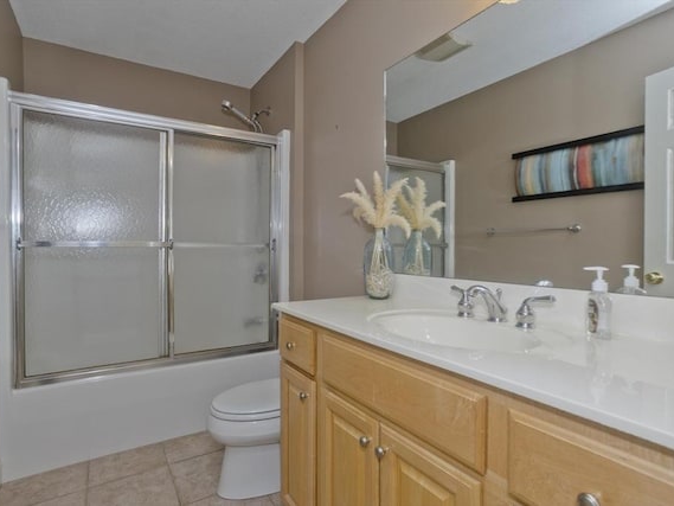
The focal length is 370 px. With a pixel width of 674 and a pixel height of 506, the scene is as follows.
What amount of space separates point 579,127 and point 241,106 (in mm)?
2488

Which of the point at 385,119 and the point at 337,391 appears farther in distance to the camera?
the point at 385,119

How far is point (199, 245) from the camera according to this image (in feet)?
7.30

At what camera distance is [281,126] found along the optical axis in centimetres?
245

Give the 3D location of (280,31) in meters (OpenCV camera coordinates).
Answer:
(-0.33, -1.29, 2.12)

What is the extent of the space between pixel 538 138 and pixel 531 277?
435 millimetres

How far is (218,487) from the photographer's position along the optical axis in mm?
1578

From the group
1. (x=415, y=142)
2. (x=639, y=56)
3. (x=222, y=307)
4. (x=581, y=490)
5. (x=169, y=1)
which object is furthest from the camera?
(x=222, y=307)

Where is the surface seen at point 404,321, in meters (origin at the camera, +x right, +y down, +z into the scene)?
(0.22, 0.23, 1.21)

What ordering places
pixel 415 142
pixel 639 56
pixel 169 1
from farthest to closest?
1. pixel 169 1
2. pixel 415 142
3. pixel 639 56

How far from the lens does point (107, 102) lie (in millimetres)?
2408

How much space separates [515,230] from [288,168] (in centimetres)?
153

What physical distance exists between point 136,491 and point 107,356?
0.74 m

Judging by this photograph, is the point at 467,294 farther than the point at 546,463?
Yes

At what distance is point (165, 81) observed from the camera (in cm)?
260

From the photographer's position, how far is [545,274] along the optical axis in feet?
3.61

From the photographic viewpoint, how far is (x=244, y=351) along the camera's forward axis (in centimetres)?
231

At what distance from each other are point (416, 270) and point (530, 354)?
0.81 metres

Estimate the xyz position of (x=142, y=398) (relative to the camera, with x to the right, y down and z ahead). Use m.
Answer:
(-1.05, 0.78, 1.93)

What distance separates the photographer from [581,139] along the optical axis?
1.05 metres

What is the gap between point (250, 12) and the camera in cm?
195

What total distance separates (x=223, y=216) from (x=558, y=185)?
1.87 metres

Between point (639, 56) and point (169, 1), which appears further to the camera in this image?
point (169, 1)
